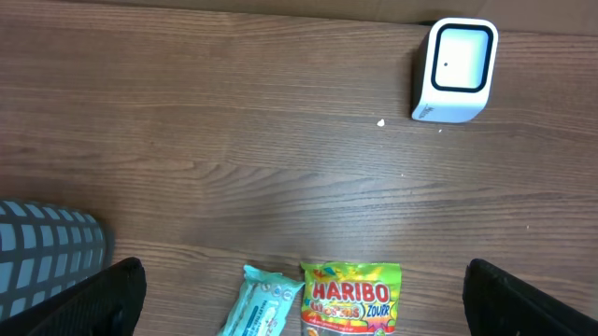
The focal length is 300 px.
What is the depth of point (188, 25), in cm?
49.7
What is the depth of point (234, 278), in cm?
43.2
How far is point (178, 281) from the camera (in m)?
0.433
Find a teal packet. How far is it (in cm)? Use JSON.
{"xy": [256, 318], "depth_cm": 38.8}
